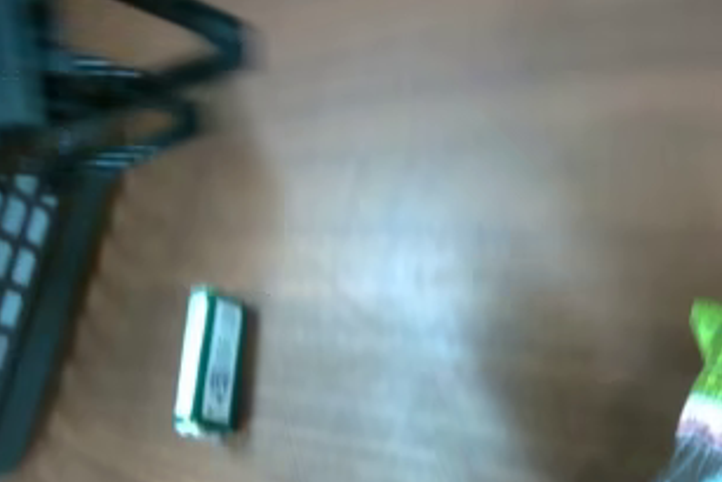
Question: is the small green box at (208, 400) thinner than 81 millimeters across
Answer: yes

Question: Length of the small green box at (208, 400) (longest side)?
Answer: around 99 millimeters

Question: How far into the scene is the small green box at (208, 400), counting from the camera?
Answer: around 503 millimeters

